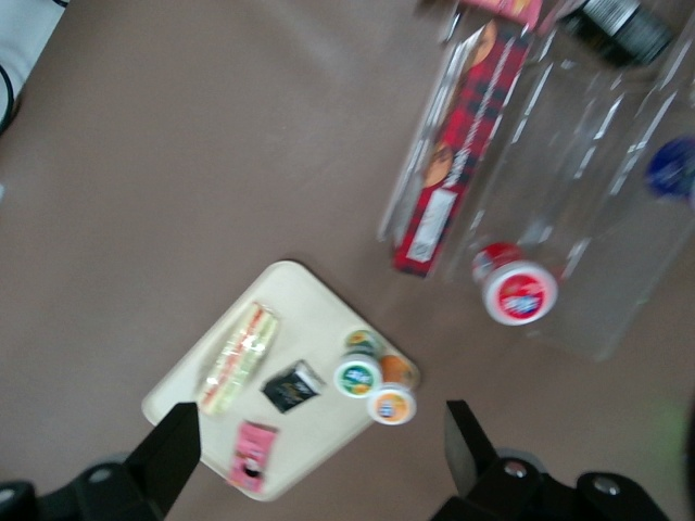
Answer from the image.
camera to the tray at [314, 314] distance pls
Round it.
Roughly 58 centimeters.
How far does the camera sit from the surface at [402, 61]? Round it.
Roughly 47 centimeters.
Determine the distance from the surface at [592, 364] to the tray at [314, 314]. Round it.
Roughly 38 centimeters.
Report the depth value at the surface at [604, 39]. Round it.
Roughly 33 centimeters.
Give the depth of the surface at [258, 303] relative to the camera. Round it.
Roughly 58 centimeters.
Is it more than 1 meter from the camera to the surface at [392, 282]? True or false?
False.
